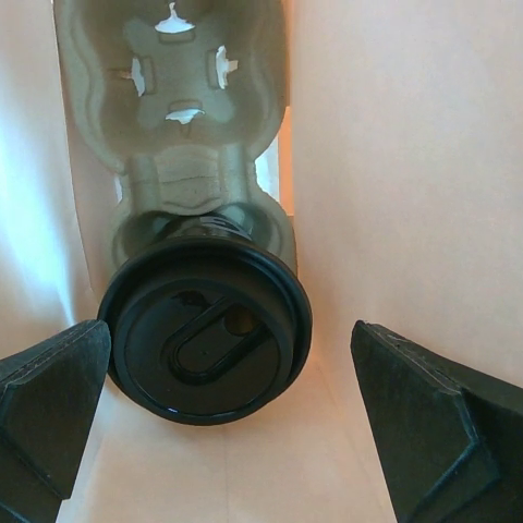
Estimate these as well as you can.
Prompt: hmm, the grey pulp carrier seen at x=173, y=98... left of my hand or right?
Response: Pretty sure it's left.

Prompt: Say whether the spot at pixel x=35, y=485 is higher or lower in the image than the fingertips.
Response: In the image, the spot at pixel x=35, y=485 appears lower than the fingertips.

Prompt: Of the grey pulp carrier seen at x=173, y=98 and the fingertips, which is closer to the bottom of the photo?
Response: The fingertips are closer to the bottom edge than the grey pulp carrier seen at x=173, y=98.

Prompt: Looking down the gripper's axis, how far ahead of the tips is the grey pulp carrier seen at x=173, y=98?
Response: Close to 10.0 centimeters.

